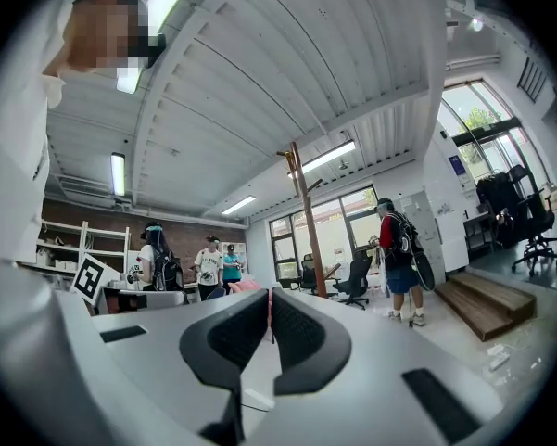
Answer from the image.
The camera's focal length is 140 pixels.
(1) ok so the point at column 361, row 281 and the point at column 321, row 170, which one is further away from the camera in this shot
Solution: point at column 321, row 170
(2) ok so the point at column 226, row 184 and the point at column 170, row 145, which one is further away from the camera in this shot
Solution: point at column 226, row 184
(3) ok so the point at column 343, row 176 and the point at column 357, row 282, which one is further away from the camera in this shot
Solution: point at column 343, row 176
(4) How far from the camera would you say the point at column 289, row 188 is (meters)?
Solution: 3.61
